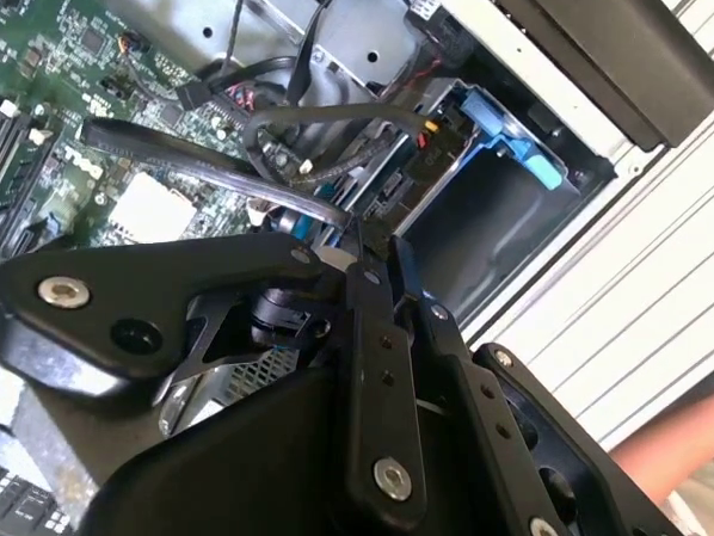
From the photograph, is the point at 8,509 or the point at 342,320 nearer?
the point at 342,320

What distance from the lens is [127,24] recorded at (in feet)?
0.928

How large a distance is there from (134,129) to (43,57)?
20.9 centimetres

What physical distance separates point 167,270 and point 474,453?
61 millimetres

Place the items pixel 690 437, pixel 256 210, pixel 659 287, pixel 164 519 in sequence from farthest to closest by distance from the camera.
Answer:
1. pixel 690 437
2. pixel 659 287
3. pixel 256 210
4. pixel 164 519

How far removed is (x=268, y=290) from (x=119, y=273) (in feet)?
0.106

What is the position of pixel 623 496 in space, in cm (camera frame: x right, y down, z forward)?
(4.8, 4.1, 8.3)

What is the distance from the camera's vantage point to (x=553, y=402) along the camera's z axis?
105 millimetres

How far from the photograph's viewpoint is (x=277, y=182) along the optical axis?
156mm

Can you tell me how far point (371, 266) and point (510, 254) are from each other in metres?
0.107

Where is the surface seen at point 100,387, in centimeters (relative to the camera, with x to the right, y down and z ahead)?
(-3.5, 1.6, 6.4)

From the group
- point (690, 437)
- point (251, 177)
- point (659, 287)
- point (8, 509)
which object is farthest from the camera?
point (690, 437)

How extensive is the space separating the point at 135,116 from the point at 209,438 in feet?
0.958

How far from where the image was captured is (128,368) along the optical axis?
0.064 m

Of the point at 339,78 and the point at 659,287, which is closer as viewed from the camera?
the point at 339,78

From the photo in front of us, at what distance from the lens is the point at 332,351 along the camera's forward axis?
3.75 inches

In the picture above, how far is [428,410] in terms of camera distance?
0.089 meters

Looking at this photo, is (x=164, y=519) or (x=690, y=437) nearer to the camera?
(x=164, y=519)

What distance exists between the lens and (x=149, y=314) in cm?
7.3

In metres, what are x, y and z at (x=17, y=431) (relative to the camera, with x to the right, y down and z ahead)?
(-0.050, 0.024, 0.069)

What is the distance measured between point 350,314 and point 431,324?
27mm

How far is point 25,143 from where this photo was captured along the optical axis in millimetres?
288

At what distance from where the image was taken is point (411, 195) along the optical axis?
19.1cm
